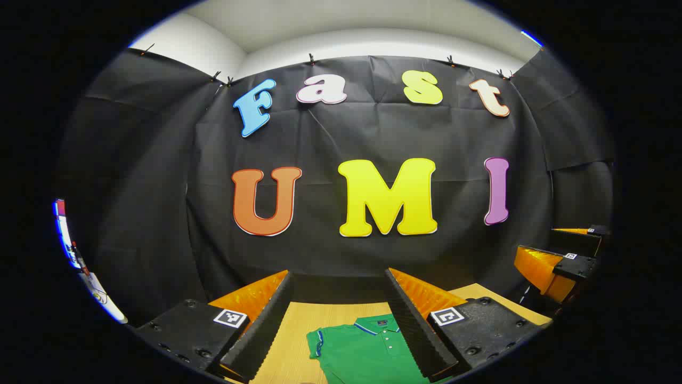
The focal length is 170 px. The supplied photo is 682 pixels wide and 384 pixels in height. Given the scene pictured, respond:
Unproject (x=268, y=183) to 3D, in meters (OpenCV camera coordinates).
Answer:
(-0.238, -0.040, 0.528)

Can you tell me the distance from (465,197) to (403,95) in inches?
18.60

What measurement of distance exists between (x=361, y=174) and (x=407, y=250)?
12.50 inches

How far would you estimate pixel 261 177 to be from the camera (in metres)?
0.529

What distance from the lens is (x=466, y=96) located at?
468mm

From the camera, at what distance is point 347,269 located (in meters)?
0.504

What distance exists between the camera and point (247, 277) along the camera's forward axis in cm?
50.2

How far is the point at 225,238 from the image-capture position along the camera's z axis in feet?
1.661

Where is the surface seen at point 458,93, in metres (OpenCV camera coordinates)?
(0.510, -0.498, 0.476)

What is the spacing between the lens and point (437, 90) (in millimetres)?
487

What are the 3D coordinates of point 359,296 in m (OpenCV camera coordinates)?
(0.067, 0.412, 0.506)

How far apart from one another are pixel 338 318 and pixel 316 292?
0.437ft

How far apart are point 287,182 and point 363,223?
28.1 cm

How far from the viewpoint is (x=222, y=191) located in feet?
1.705

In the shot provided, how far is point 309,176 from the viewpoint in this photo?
1.731 ft

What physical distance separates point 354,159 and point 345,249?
1.055 feet

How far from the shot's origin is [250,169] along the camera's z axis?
0.530m

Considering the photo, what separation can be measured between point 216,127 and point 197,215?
0.415 meters
